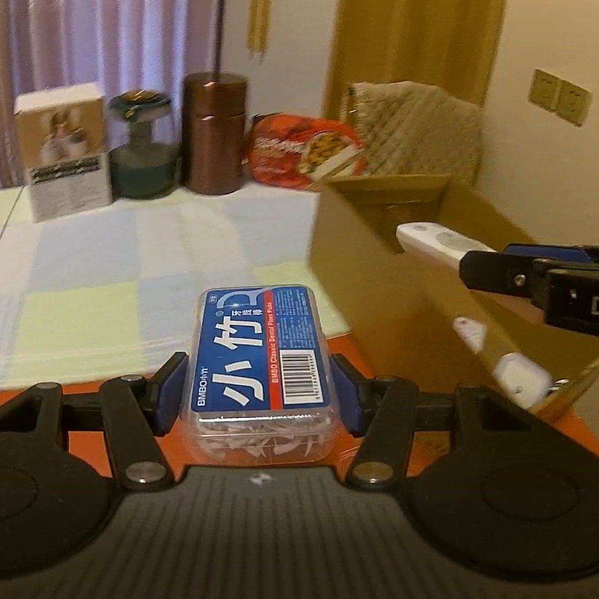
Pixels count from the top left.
Q1. If the aim is to nudge the remote so it ends up further from the copper canister, should the gripper contact the remote on its left or right side from the camera's perspective?
A. left
B. right
A1. A

Q2. Cutting the photo along a vertical line between the copper canister and the remote, which half, right or left, would the copper canister end up in?
A. left
B. right
A2. A

Q3. Moving the checked cloth at pixel (88,289) away from the photo's centre by pulling: which side is the puller on, left or right?
A. left
B. right
A3. A

